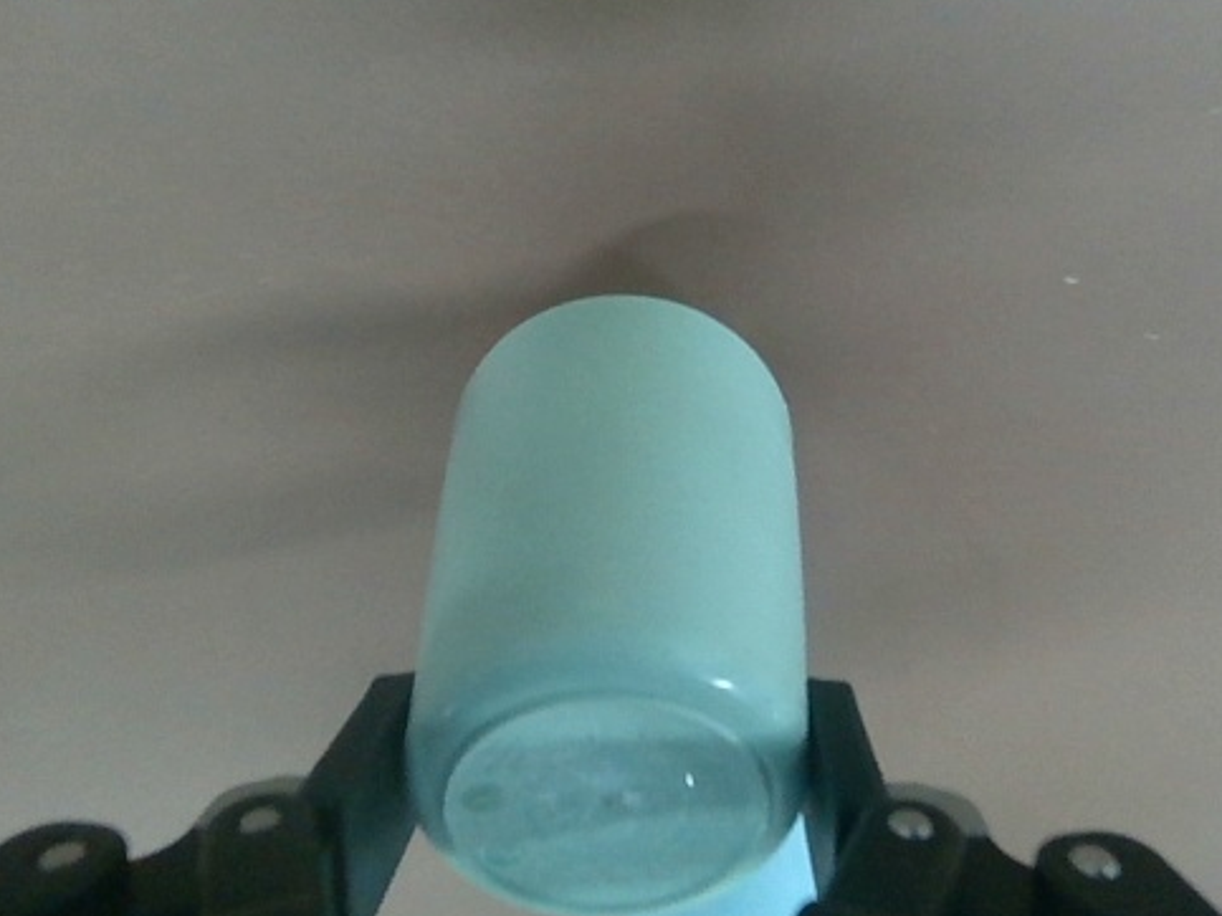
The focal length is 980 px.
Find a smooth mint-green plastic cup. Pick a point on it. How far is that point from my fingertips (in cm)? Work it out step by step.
Where the fingertips would meet: at (619, 727), depth ≈ 16.4 cm
Smooth mint-green plastic cup: at (608, 722), depth ≈ 12.7 cm
Forward = object depth - fingertip depth = 12.7 - 16.4 = -3.7 cm
Right of the fingertips ≈ 0.1 cm
Down from the fingertips ≈ -1.4 cm
Total distance = √(forward² + right² + down²) = √((-3.7)² + 0.1² + (-1.4)²) = 4.0 cm
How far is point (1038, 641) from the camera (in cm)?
33.4
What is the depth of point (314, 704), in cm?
33.4
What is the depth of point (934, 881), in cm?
10.3
